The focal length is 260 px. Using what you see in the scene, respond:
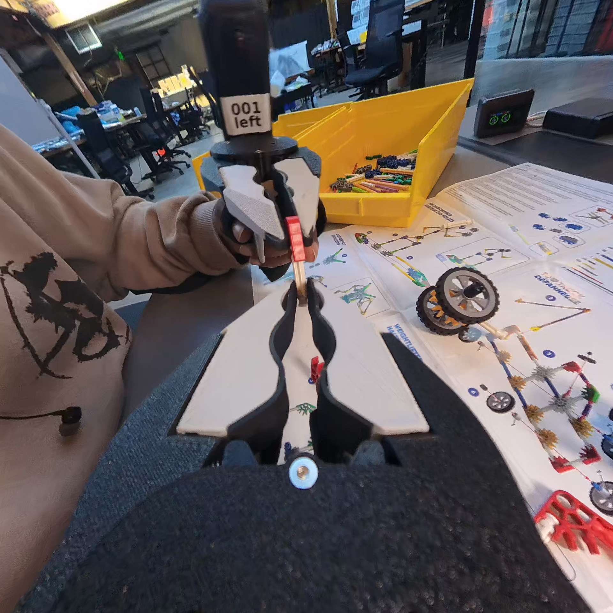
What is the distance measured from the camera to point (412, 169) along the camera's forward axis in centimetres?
44.6

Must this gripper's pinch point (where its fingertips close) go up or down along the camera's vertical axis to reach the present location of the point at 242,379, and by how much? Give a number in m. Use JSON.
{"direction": "down", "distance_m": 0.036}

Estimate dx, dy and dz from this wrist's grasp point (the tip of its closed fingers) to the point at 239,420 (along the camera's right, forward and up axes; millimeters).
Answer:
(-17, -88, -43)

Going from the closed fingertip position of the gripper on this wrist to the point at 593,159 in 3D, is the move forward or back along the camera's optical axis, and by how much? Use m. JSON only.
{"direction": "forward", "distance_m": 0.193}

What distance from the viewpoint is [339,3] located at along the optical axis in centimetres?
481.8

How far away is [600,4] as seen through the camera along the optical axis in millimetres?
3018

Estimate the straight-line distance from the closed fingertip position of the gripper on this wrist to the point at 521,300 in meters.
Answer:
0.20

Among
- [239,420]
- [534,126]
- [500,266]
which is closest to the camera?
[239,420]

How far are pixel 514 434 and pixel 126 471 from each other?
20.1cm

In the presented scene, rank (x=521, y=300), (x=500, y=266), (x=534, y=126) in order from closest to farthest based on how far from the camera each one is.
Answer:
(x=521, y=300) < (x=500, y=266) < (x=534, y=126)

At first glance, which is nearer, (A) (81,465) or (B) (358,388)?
(B) (358,388)

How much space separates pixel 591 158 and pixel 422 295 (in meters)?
0.36

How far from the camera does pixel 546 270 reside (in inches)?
9.34

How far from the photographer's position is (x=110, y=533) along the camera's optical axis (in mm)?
44

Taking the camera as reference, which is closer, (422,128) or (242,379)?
(242,379)

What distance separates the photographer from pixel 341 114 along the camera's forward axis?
1.599 ft

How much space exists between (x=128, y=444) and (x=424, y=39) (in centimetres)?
446.5

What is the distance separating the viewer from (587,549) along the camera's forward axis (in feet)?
0.40

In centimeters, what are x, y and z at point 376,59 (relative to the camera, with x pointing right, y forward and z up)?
(80.5, 294.2, 282.5)

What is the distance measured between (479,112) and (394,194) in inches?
13.59

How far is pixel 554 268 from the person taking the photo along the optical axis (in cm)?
23.6

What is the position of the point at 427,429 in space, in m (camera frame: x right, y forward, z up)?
(0.030, 0.064, -0.030)

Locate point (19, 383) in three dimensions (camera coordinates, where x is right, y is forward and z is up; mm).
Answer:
(-211, 189, -57)

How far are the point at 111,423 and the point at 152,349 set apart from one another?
3.58 inches

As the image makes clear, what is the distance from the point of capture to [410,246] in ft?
1.02

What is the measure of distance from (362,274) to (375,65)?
3.92m

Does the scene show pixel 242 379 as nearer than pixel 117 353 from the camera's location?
Yes
